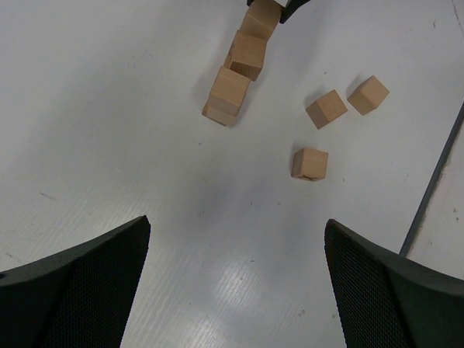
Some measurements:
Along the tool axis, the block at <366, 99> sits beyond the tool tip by 232 mm.
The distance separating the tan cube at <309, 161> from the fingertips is 204 mm.
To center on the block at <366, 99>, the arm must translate right.
